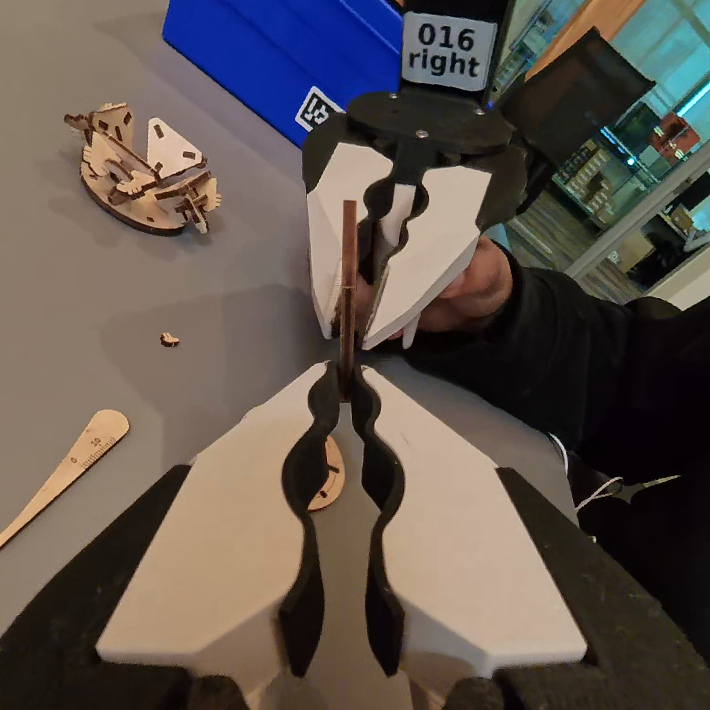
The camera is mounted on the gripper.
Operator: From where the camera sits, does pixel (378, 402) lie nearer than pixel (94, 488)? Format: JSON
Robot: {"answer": true}
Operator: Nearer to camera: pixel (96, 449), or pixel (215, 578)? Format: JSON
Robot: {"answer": "pixel (215, 578)"}
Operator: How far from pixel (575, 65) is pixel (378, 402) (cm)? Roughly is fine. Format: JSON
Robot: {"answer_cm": 261}
